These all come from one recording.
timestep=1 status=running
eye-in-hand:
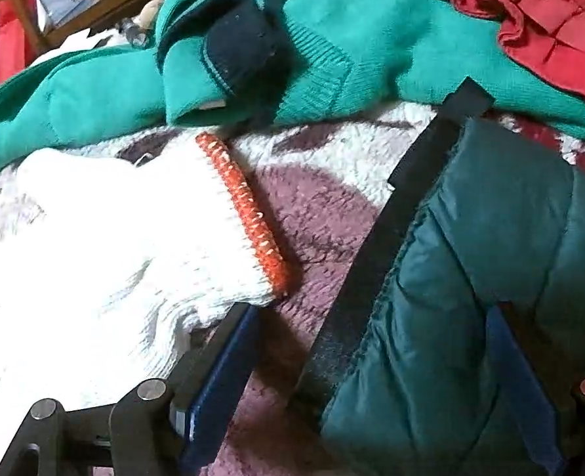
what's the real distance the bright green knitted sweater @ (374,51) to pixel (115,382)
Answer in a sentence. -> The distance from the bright green knitted sweater @ (374,51) to pixel (115,382) is 147 mm.
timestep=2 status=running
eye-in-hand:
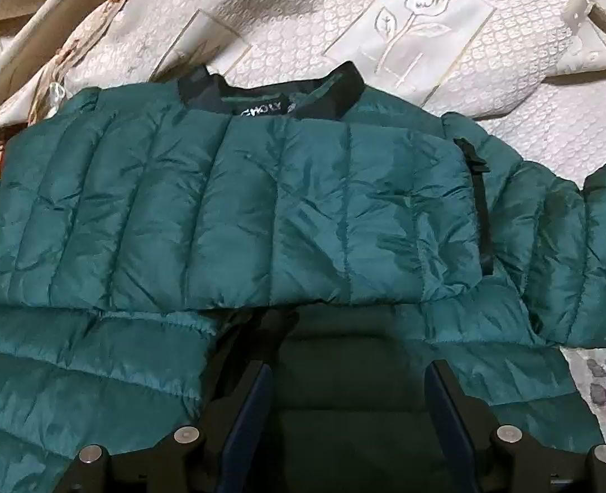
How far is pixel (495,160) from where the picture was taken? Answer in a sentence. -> Judging by eye, pixel (495,160) is 254 mm from the camera.
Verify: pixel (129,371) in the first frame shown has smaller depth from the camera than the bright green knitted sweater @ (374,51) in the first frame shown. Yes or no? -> yes
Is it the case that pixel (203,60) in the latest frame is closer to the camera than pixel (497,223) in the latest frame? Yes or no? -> no
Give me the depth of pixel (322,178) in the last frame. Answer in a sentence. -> The camera is separated from pixel (322,178) in the last frame by 231 mm.
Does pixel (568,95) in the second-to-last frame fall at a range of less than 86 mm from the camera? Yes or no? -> no
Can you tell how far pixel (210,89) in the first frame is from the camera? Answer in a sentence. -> In camera coordinates, pixel (210,89) in the first frame has a depth of 133 mm.
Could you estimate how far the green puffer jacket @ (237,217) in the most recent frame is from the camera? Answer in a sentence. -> The camera sees the green puffer jacket @ (237,217) in the most recent frame at a depth of 208 mm.
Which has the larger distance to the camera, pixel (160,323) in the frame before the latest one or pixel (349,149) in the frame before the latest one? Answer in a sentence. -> Ranking pixel (160,323) in the frame before the latest one and pixel (349,149) in the frame before the latest one by depth, the farther comes out as pixel (349,149) in the frame before the latest one.
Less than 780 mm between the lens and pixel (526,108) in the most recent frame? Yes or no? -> yes
